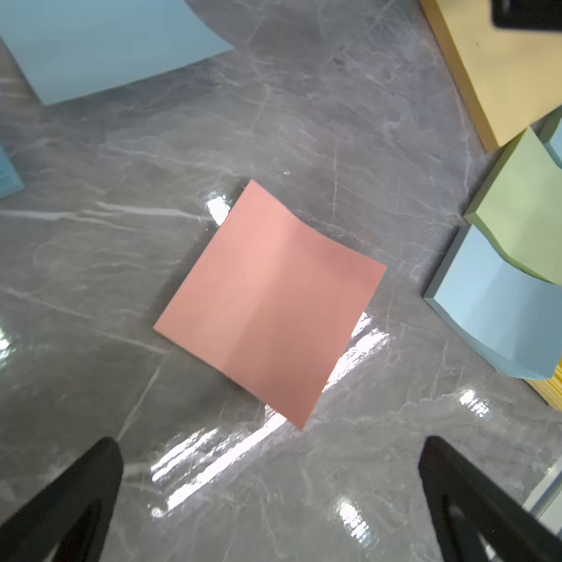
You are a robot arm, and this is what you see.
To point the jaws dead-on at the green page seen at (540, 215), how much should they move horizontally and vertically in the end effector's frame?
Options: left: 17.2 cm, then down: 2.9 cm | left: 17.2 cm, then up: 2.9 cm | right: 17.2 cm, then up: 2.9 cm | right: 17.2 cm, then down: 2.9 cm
right: 17.2 cm, then up: 2.9 cm
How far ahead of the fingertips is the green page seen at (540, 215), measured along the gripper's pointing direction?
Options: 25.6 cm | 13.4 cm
13.4 cm
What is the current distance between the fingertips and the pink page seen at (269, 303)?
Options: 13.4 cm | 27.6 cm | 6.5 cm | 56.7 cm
6.5 cm
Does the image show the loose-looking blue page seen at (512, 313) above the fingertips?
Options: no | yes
yes
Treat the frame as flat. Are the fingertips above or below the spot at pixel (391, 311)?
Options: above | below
below
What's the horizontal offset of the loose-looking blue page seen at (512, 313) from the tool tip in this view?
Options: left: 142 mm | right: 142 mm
right: 142 mm
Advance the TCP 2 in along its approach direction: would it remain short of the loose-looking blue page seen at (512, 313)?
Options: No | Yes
Yes
